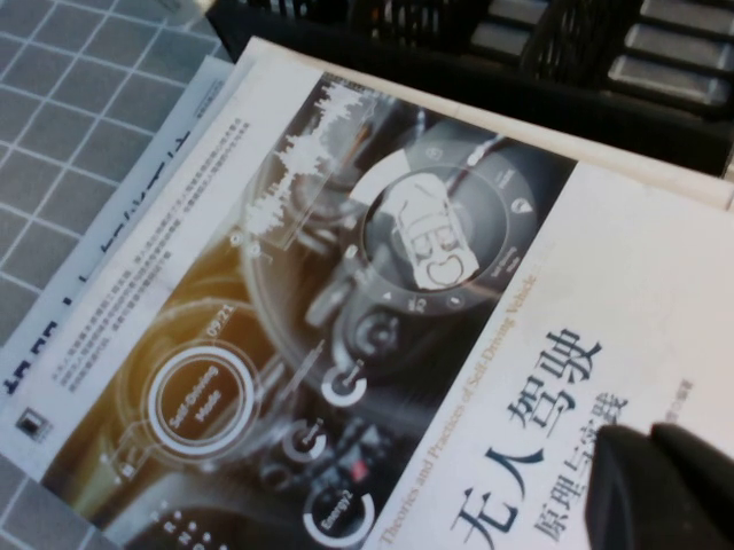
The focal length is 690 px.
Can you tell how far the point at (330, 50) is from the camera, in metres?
0.302

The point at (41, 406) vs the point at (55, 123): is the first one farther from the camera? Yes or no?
no

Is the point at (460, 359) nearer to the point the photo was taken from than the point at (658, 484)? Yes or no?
no

